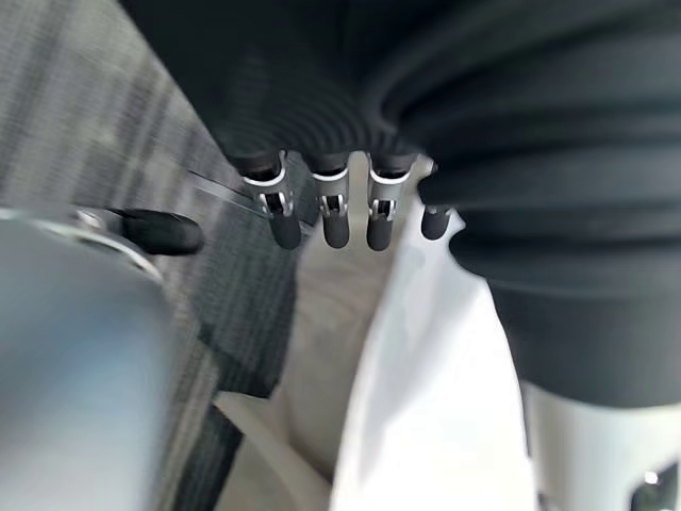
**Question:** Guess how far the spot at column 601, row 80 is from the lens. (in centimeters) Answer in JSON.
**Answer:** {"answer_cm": 4.5}

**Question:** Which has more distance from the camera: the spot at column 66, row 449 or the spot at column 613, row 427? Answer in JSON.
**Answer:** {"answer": "spot at column 66, row 449"}

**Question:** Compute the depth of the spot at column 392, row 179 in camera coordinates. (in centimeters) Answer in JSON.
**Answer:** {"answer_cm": 13.0}

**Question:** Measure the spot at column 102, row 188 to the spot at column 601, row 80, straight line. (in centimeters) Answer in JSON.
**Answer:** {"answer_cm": 67.2}

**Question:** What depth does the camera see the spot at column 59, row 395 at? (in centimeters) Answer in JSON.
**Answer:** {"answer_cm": 15.8}

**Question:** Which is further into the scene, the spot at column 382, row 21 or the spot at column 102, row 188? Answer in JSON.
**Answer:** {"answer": "spot at column 102, row 188"}

